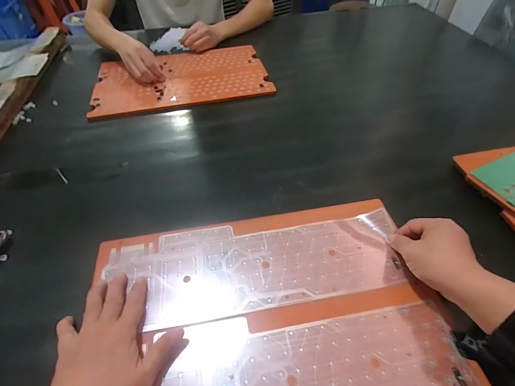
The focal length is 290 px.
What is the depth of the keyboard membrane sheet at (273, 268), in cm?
38.9
